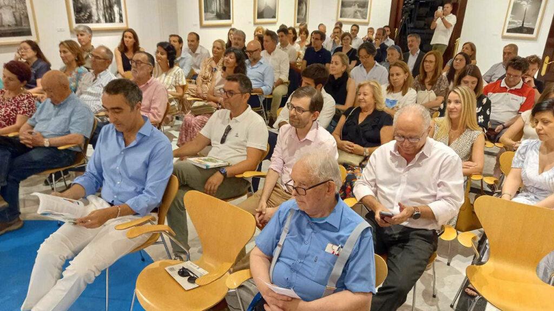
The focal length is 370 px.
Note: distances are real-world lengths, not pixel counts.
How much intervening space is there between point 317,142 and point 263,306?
1326mm

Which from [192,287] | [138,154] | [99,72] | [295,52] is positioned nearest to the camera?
[192,287]

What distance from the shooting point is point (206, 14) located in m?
8.27

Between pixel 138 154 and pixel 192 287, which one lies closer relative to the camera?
pixel 192 287

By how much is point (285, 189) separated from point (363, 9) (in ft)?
31.9

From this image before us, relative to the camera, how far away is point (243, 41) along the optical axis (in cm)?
647

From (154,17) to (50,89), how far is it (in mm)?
4735

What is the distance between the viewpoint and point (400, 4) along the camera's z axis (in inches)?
414

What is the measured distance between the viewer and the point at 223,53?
5.86 meters

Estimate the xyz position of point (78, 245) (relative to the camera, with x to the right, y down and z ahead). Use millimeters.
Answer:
(-1275, 578, 2350)

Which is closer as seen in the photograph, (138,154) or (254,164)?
(138,154)

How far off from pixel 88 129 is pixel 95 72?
148cm

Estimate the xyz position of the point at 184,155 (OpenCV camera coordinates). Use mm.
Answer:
(-845, 2, 3336)

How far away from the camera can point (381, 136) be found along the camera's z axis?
3377mm

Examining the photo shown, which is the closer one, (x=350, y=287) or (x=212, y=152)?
(x=350, y=287)

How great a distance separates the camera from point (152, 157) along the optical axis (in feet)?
8.09

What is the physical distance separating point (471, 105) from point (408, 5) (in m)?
8.57

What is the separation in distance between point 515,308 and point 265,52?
5788 millimetres

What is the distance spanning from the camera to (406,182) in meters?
2.31

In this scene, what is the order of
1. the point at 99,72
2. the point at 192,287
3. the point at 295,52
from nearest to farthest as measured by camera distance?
1. the point at 192,287
2. the point at 99,72
3. the point at 295,52

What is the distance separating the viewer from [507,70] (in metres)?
4.57

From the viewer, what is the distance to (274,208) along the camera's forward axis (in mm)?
2619

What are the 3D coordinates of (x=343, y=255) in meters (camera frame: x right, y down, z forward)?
(0.29, 0.44, 1.60)
